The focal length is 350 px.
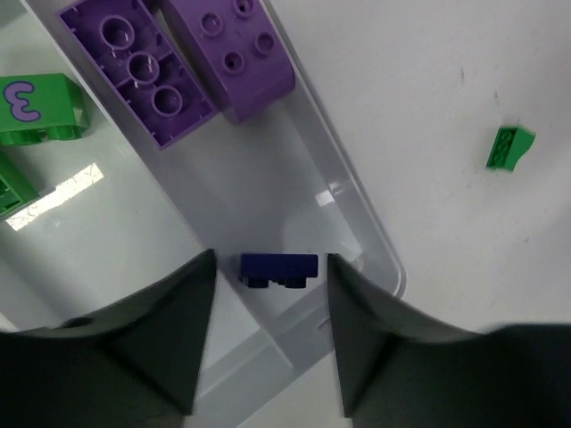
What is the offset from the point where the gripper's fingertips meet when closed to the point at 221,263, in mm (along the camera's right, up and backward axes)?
(-29, -9, -48)

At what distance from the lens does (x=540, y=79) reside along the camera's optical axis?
261mm

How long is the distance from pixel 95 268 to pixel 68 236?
0.067 feet

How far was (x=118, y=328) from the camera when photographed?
0.222ft

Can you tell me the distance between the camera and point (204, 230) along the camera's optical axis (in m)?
0.19

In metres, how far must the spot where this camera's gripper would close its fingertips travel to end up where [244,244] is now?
0.05

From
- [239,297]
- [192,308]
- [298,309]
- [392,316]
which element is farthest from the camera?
[298,309]

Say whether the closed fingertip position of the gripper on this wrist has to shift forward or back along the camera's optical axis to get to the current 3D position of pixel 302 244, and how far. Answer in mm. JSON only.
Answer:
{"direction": "forward", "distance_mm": 64}

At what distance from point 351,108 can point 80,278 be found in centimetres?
17.8

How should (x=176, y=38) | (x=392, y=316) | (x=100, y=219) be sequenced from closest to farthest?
(x=392, y=316)
(x=176, y=38)
(x=100, y=219)

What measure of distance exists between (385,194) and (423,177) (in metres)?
0.03

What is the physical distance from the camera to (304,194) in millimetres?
208

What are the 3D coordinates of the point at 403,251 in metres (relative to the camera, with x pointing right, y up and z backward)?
(0.084, -0.025, -0.247)

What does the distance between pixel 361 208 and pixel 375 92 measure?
0.260 ft

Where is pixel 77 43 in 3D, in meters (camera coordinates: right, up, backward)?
(-0.082, 0.068, -0.136)

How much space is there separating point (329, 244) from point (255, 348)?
0.08 m

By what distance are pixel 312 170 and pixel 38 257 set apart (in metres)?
0.15

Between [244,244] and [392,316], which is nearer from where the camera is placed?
[392,316]

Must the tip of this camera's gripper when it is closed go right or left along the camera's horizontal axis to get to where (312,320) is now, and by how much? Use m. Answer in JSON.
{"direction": "right", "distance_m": 0.024}

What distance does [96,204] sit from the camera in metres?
0.17

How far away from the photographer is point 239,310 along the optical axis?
20.8 cm

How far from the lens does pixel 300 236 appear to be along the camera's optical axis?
0.695 feet

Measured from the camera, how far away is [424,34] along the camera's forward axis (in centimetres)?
22.0

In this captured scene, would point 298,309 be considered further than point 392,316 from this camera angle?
Yes

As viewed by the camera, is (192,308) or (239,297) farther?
(239,297)

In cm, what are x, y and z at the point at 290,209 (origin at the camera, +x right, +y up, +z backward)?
(0.4, 0.4, -20.6)

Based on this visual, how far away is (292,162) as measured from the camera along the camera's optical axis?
202mm
